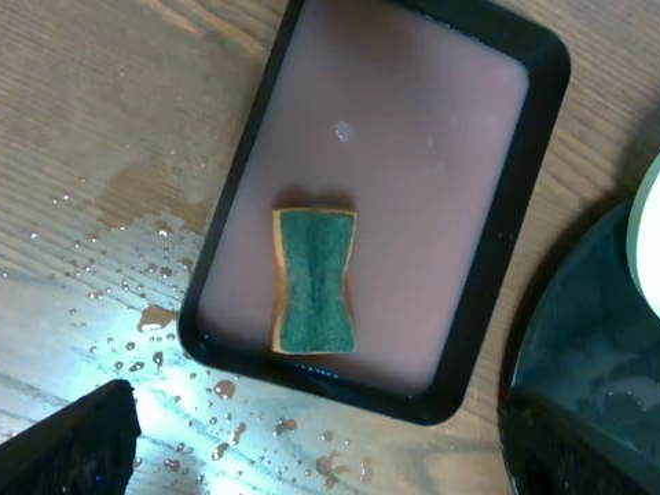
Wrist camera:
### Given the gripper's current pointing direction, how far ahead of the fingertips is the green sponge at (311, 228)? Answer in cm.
It's 18.5 centimetres.

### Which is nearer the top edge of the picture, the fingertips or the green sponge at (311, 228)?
The green sponge at (311, 228) is nearer the top of the picture than the fingertips.

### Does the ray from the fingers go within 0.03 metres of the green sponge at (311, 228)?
No.

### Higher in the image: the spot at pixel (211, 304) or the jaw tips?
The spot at pixel (211, 304) is higher in the image.

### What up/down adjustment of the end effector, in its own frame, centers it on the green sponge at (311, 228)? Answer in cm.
It's 4.0 centimetres down.

